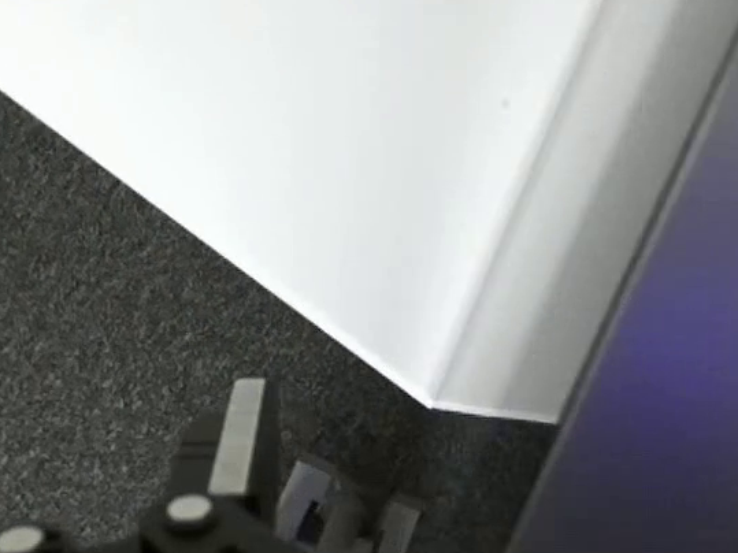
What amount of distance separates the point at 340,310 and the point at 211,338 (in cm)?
98.7

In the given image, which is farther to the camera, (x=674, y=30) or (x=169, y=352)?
(x=169, y=352)

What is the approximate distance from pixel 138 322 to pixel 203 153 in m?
1.01

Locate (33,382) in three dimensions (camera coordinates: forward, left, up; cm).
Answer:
(136.0, 49.3, -15.6)

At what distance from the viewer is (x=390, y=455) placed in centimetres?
130.9

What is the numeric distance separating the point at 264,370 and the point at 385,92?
1.00 m

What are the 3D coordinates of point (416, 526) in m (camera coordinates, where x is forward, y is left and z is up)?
(1.311, -0.067, -0.352)

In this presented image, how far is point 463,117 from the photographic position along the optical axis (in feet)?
1.16

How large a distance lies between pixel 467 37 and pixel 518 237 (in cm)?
7.6

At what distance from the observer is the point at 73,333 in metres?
1.35

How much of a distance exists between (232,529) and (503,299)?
0.26 m

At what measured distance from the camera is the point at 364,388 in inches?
51.40

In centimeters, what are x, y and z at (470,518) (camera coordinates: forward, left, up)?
(130.5, -14.1, -33.8)

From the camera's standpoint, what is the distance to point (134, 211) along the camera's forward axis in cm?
132.1

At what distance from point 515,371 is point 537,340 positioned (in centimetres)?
1.5

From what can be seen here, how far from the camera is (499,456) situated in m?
1.29

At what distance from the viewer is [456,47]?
0.35 m

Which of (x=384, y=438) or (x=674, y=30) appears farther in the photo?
(x=384, y=438)

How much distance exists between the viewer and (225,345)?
1323 mm

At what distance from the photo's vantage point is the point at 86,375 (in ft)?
4.43
